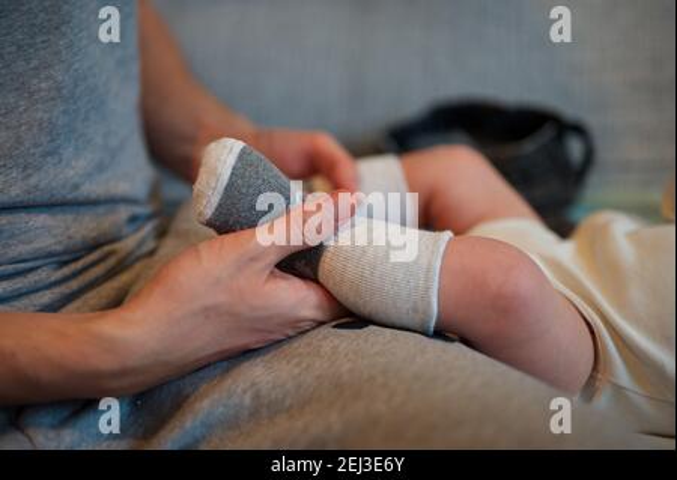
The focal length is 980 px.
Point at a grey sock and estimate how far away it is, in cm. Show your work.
Pixel: (337, 256)
Edge pixels: (202, 169), (437, 304)
Span in pixels = sqrt((437 - 202)^2 + (304 - 169)^2) = 271 px
True span ≈ 15.6 cm
Depth = focal length * true span / span in pixels = 980 * 15.6 / 271 = 56.4 cm
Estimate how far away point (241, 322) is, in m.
0.566
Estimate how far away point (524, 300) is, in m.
0.566
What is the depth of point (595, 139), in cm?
89.0
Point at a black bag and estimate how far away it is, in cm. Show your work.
Pixel: (512, 148)
Edge pixels: (391, 128), (585, 173)
Span in pixels = sqrt((585 - 391)^2 + (173 - 128)^2) = 199 px
True span ≈ 17.9 cm
Depth = focal length * true span / span in pixels = 980 * 17.9 / 199 = 88.2 cm
